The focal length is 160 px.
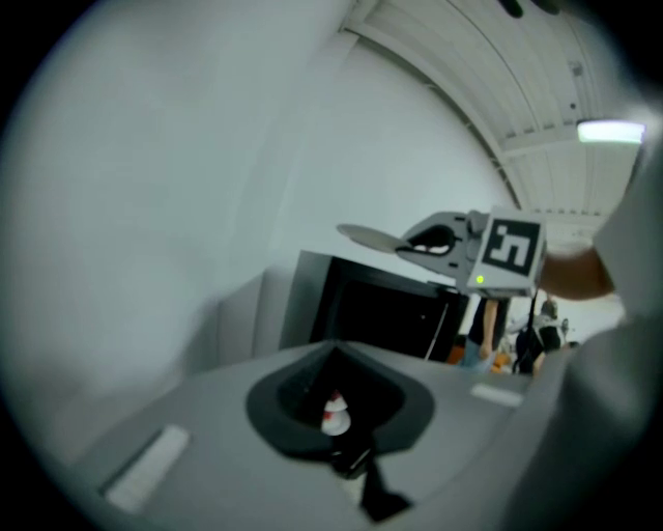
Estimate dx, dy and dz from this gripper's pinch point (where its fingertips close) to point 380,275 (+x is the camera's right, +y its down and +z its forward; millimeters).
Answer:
(81, -35, 169)

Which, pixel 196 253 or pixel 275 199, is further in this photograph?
pixel 275 199

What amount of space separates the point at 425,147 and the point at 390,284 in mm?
1074

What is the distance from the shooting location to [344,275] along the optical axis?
0.25 metres

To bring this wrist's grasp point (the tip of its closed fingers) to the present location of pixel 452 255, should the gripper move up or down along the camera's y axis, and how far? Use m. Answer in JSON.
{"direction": "up", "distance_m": 0.065}

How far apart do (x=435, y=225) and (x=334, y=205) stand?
514 mm

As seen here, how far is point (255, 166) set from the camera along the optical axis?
49.3cm

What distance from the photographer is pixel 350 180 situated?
65.6 cm

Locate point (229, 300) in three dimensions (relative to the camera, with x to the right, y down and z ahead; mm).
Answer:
(-389, 133, 523)

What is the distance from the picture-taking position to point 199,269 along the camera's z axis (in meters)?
0.33

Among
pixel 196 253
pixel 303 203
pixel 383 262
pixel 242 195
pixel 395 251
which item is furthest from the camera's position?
pixel 383 262

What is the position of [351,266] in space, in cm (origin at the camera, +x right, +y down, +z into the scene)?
(3.2, 0.1, 25.6)

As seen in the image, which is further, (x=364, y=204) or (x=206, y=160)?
(x=364, y=204)

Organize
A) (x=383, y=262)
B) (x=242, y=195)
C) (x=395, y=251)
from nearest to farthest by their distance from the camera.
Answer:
1. (x=395, y=251)
2. (x=242, y=195)
3. (x=383, y=262)

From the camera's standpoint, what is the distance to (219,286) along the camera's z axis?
1.591 feet

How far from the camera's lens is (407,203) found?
0.78m

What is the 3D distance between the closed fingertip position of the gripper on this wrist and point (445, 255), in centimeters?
16.6

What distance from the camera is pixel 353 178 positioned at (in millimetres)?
659

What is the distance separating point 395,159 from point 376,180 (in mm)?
208

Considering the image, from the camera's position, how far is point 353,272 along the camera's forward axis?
25.8 cm

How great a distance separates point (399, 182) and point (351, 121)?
399 millimetres

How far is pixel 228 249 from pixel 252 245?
0.291ft

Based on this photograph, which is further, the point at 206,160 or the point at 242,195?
the point at 242,195

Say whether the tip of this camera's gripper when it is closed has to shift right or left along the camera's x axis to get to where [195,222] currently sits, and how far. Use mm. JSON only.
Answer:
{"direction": "left", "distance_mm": 311}

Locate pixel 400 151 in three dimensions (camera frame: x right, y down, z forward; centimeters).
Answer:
(38.5, -64.2, 73.0)

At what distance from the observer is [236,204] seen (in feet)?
1.55

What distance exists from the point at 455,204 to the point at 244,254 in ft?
4.43
